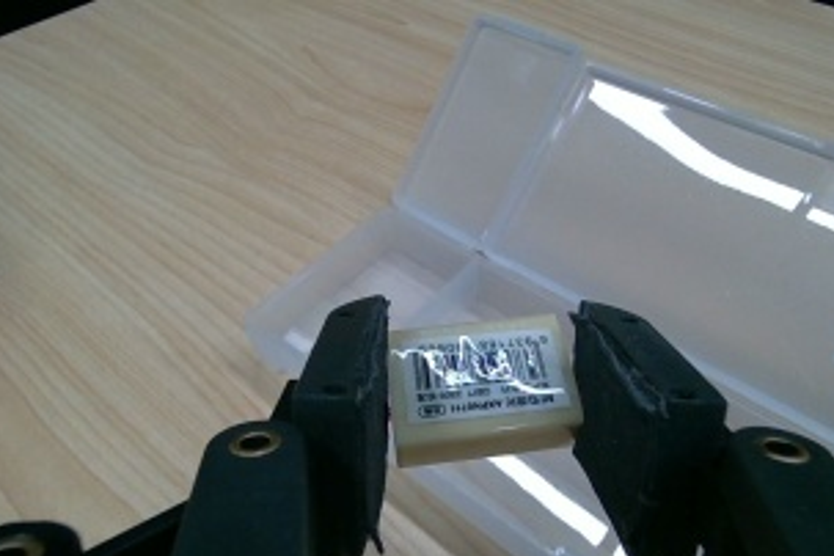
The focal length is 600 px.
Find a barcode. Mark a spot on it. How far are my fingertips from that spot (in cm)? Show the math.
Where the fingertips would meet: at (478, 364), depth ≈ 11.2 cm
Barcode: at (441, 370), depth ≈ 10.2 cm
Ahead = object depth - fingertip depth = 10.2 - 11.2 = -1.0 cm
Right of the fingertips ≈ -0.7 cm
Down from the fingertips ≈ 0.0 cm
Straight-line distance = √(ahead² + right² + down²) = √((-1.0)² + (-0.7)² + 0.0²) = 1.2 cm
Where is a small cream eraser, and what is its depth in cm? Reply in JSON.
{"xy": [483, 389], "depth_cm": 9.9}
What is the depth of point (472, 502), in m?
0.170
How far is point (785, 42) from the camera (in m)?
0.330
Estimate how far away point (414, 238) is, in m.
0.239
